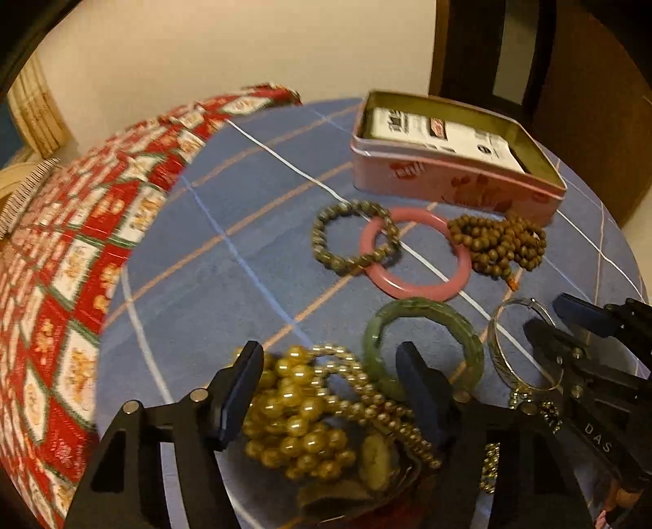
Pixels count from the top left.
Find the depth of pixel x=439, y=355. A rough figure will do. Its depth is about 0.13 metres.
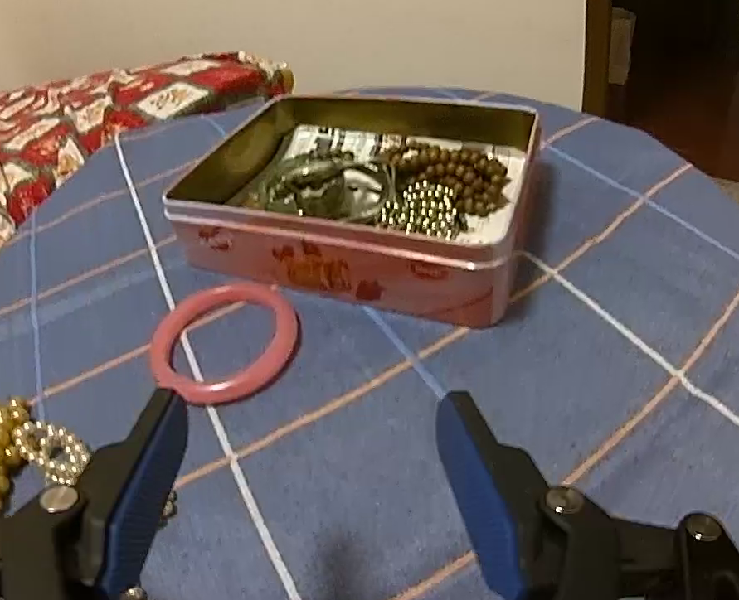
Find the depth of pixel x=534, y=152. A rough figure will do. Its depth is about 0.28 metres.
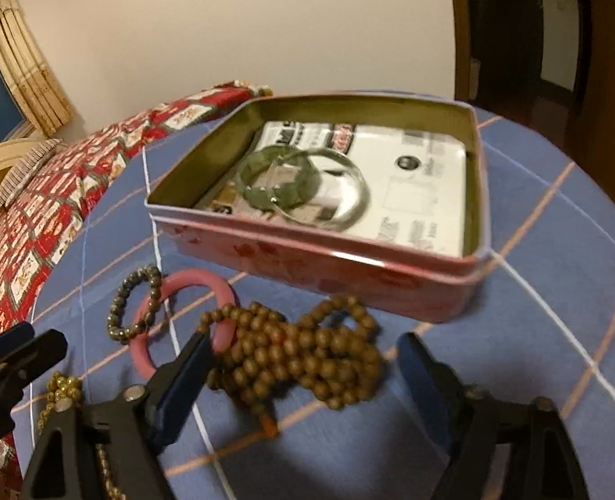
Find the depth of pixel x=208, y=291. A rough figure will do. Its depth is about 0.16 metres.
